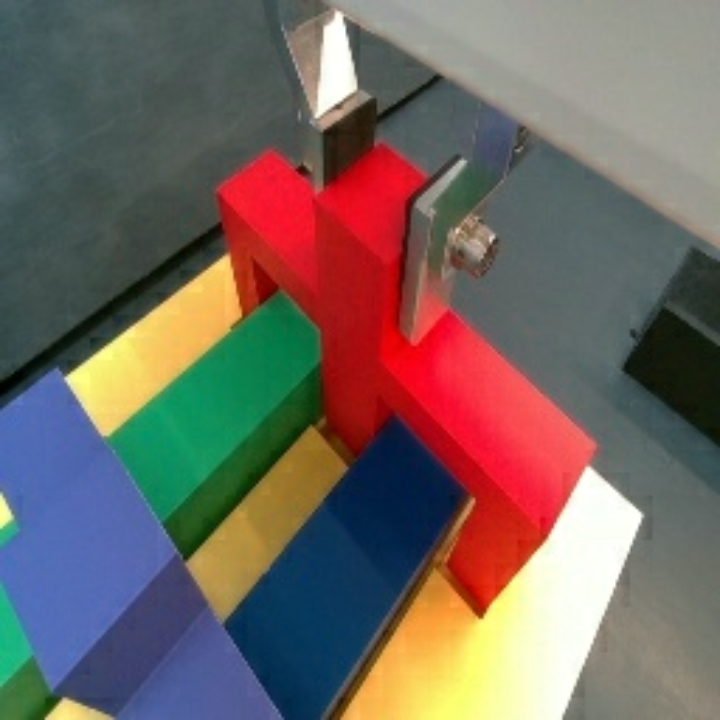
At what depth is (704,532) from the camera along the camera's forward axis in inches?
9.92

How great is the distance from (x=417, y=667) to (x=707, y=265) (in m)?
0.307

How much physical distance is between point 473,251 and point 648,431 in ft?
0.783

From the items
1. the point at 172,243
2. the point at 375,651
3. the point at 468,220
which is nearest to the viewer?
the point at 468,220

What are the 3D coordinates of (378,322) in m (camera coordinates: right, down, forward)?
(0.008, -0.009, 0.135)

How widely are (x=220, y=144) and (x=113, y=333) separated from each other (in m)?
0.133

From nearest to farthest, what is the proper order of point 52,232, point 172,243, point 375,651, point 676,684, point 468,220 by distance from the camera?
point 468,220
point 375,651
point 676,684
point 52,232
point 172,243

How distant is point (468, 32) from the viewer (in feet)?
0.231

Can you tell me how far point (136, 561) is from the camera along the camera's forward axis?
3.95 inches

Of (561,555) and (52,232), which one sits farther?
(52,232)

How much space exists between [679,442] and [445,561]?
0.200m

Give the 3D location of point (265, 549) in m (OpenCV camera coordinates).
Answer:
(-0.035, 0.057, 0.179)

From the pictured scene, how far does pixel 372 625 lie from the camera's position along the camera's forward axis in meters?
0.140

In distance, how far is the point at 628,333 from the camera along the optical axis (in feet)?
1.058

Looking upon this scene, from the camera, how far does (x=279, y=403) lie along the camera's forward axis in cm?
17.9

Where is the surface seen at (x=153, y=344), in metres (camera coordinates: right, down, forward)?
(-0.101, -0.007, 0.224)

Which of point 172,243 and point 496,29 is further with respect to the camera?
point 172,243

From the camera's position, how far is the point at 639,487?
0.263 m

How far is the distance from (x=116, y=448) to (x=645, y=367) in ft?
1.028

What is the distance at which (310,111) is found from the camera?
0.123 metres

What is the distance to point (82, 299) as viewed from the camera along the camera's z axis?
28.6 centimetres

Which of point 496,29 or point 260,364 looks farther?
point 260,364

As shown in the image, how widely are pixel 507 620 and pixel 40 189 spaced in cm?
31.5
